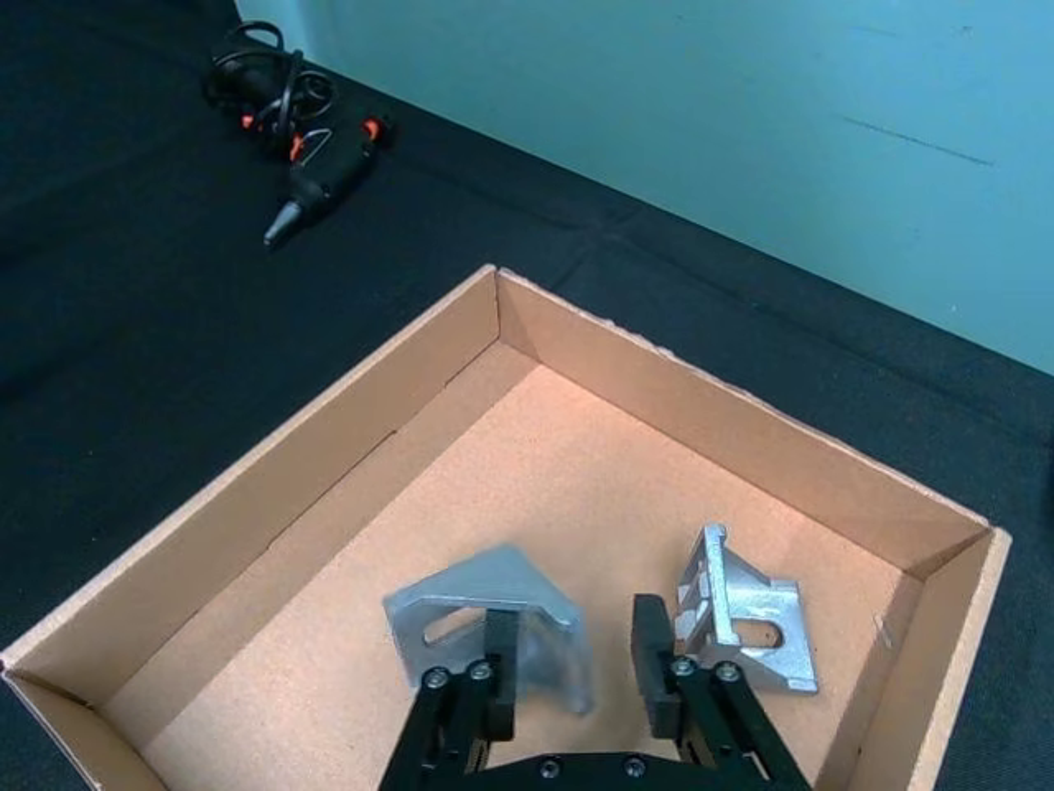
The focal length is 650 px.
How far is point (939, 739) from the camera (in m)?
0.156
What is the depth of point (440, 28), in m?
0.734
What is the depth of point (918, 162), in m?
0.508
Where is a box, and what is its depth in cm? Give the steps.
Location: (224, 659)
Edge pixels: (155, 528), (993, 528)
Span in the image = 993 - 155 = 838 px
Real span ≈ 25.0 cm
Distance from the camera = focal length · real span / span in the image = 650 · 25.0 / 838 = 19.4 cm
